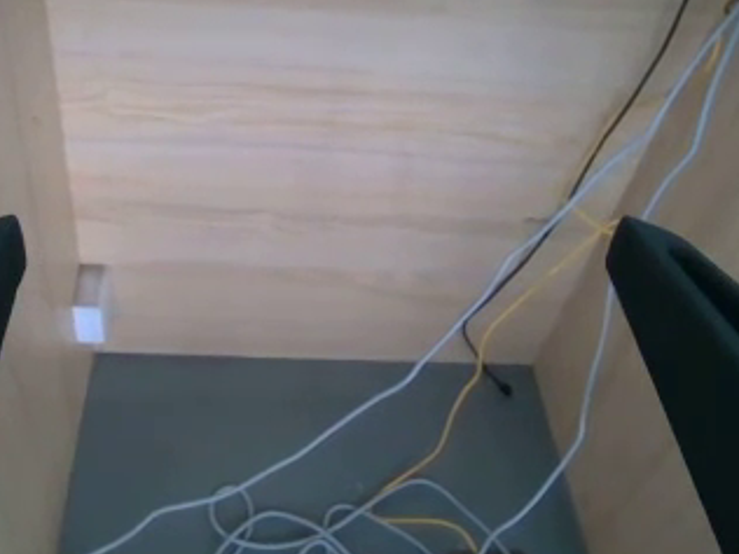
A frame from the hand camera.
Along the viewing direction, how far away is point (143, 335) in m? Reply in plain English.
I'd estimate 1.150 m.
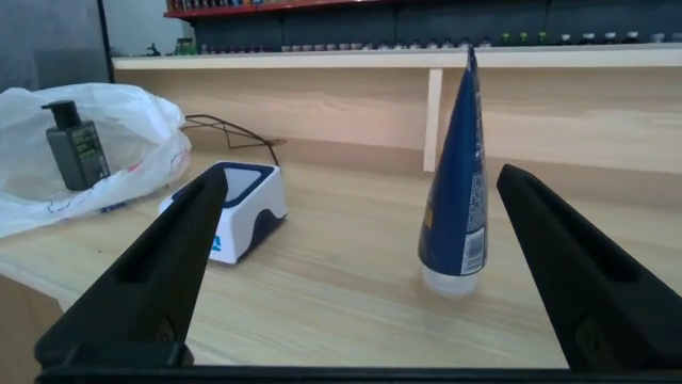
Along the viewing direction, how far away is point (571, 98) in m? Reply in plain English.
I'd estimate 0.484 m.
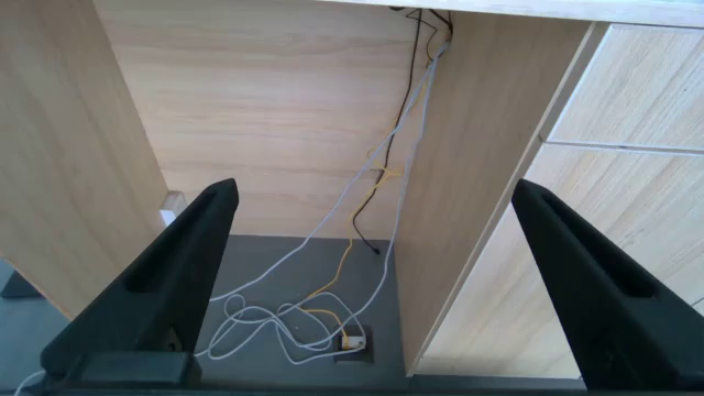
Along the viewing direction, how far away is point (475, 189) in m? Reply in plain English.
I'd estimate 0.586 m.
